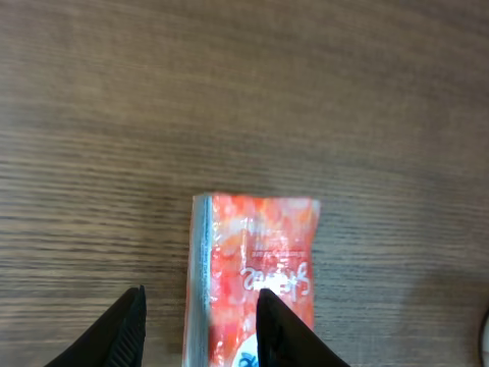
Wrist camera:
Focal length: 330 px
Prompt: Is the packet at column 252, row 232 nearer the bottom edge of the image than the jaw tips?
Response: No.

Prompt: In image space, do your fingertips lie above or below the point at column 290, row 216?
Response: The fingertips appear below the point at column 290, row 216 in the camera image.

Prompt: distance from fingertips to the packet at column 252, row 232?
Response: About 4 centimetres from the packet at column 252, row 232.

